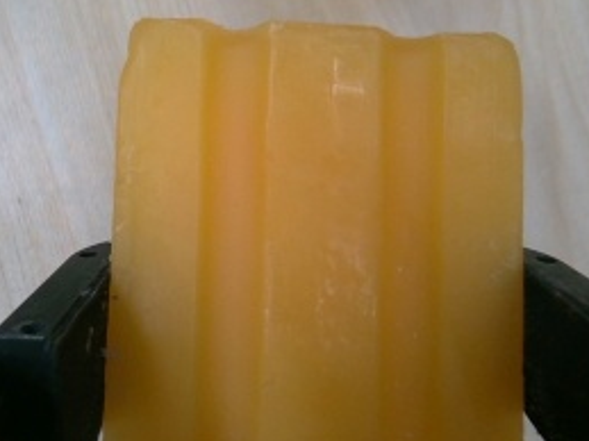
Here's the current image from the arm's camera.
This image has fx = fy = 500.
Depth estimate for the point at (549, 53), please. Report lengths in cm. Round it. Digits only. 17
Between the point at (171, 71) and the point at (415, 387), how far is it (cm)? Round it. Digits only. 6
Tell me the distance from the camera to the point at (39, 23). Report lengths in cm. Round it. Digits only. 14
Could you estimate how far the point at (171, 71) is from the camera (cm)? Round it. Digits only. 8
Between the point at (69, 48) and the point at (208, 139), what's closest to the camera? point at (208, 139)
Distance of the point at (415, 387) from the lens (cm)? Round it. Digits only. 8
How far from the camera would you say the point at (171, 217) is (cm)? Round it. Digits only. 8
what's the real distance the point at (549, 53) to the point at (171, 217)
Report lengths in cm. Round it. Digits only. 14
